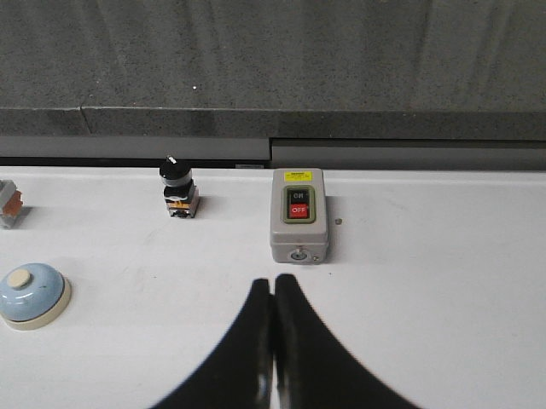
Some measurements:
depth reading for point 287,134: 50.5cm
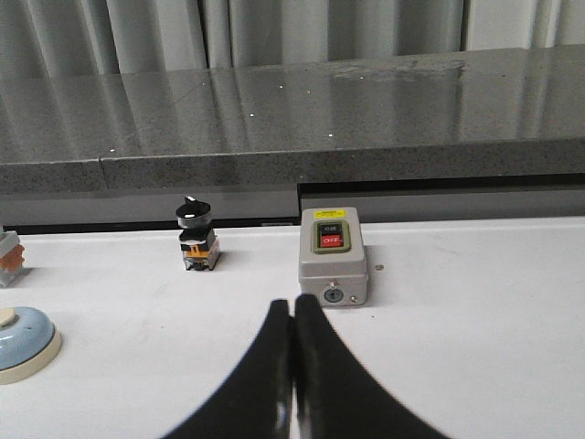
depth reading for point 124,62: 106.7cm
